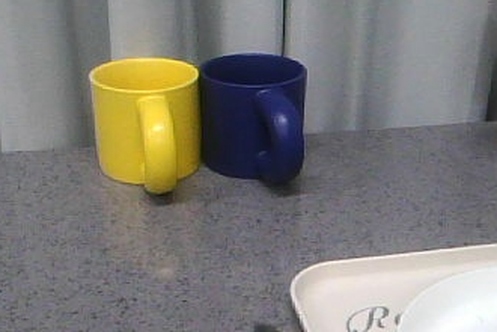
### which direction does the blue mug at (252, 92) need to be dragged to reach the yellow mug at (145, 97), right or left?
left

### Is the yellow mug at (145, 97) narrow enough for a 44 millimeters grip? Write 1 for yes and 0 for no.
0

